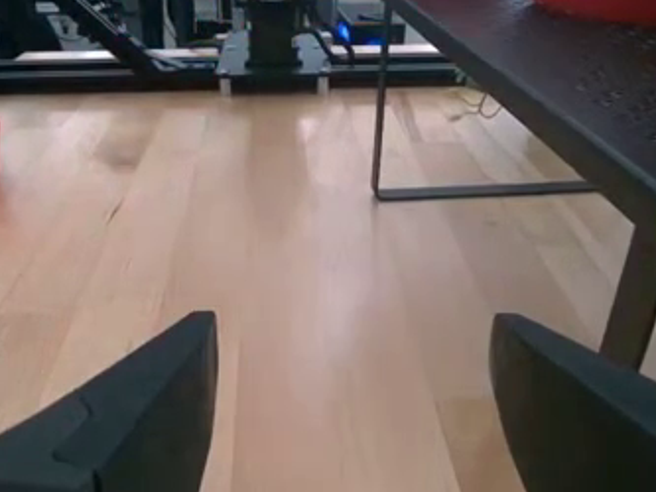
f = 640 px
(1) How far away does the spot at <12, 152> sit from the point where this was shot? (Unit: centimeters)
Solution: That's 58.9 centimeters.
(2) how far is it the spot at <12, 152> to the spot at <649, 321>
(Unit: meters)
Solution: approx 0.582 meters
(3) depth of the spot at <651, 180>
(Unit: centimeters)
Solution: Maybe 15.9 centimeters.
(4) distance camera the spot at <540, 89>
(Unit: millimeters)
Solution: Approximately 223 millimeters.
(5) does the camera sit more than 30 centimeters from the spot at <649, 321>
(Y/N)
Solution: N.
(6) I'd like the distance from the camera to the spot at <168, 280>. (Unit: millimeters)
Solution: Its depth is about 405 millimeters.
